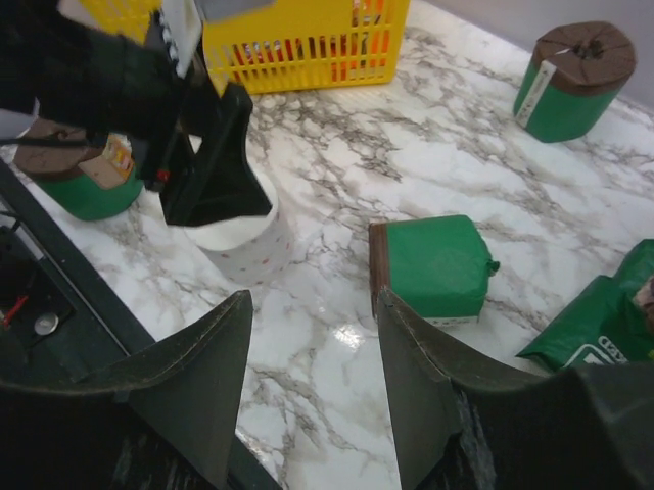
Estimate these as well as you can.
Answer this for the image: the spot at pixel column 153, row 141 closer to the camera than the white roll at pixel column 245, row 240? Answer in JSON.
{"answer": true}
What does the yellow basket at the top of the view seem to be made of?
The yellow basket seems to be made of plastic.
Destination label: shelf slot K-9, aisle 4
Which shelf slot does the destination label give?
Shelf slot K-9
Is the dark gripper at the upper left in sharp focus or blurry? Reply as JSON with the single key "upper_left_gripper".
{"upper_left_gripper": "blurry"}
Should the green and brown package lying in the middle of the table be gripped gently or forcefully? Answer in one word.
Gently
